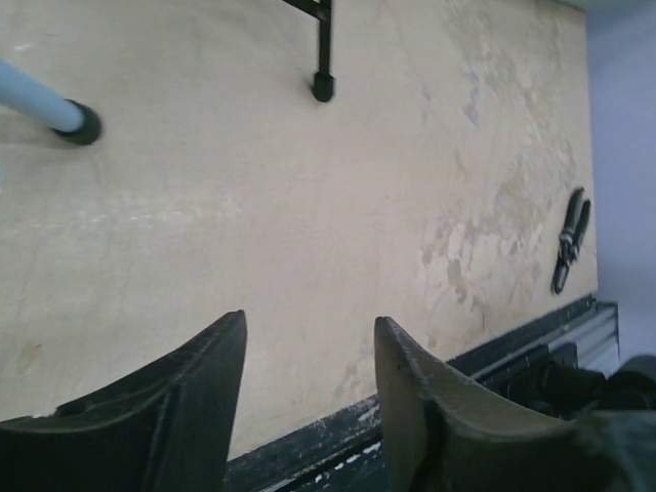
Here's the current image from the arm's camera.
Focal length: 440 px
Would the spot at (290, 175) be farther from the viewpoint than the spot at (639, 88)?
[A] Yes [B] No
=> B
What distance separates the spot at (639, 88) from the spot at (425, 426)?
[A] 822 millimeters [B] 1263 millimeters [C] 535 millimeters [D] 1941 millimeters
=> A
What distance separates the spot at (17, 401) from the spot at (601, 293)?
[A] 828 millimeters [B] 1742 millimeters [C] 393 millimeters
=> A
How far away from the viewer does the spot at (425, 426) sit?
[A] 47 millimeters [B] 69 millimeters [C] 32 millimeters
=> B
Please identify which of the spot at (17, 401) and the spot at (306, 113) is nearest the camera.
[A] the spot at (306, 113) [B] the spot at (17, 401)
=> B
